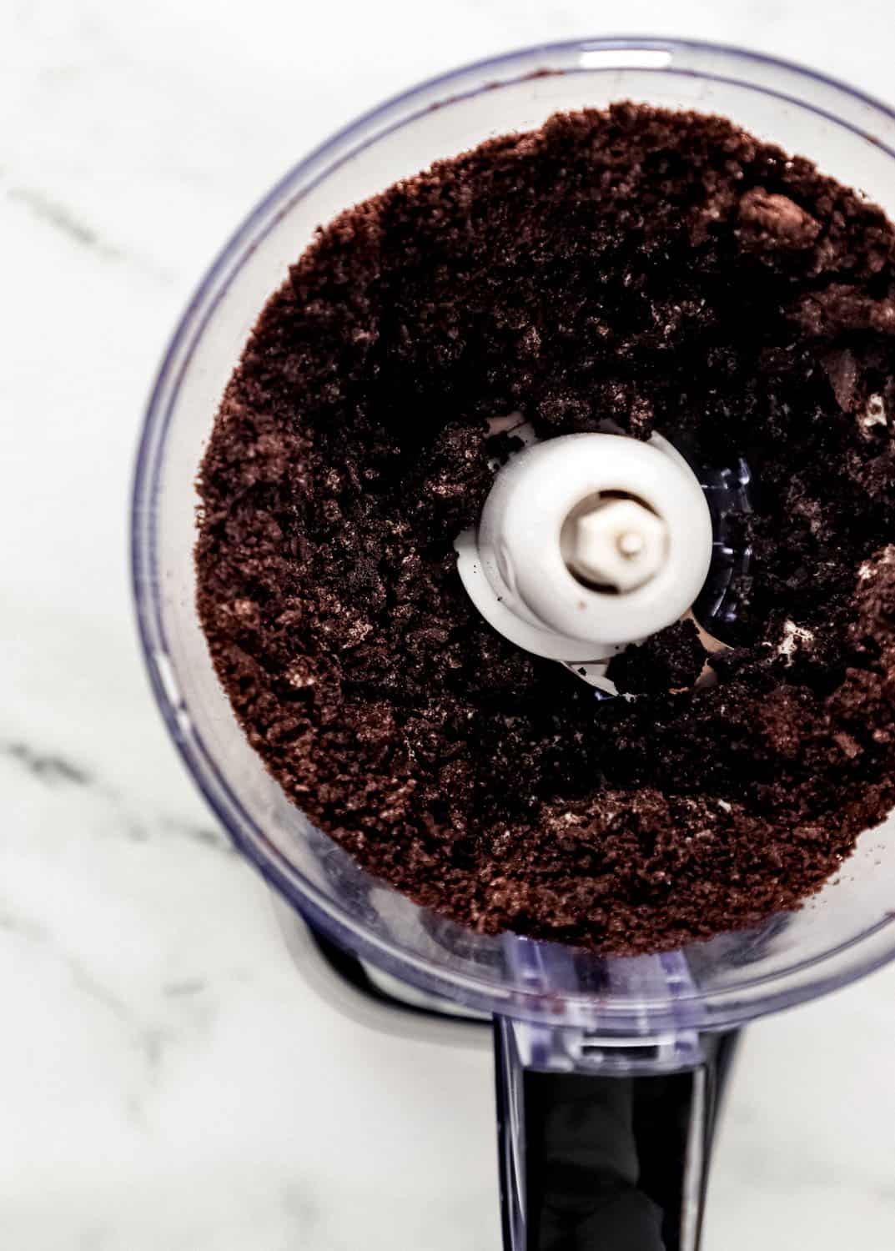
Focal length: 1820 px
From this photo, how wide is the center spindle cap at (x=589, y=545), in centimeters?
Somewhere near 4.6 cm.

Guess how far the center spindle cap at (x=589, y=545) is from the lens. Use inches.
The depth is 12.8 in.

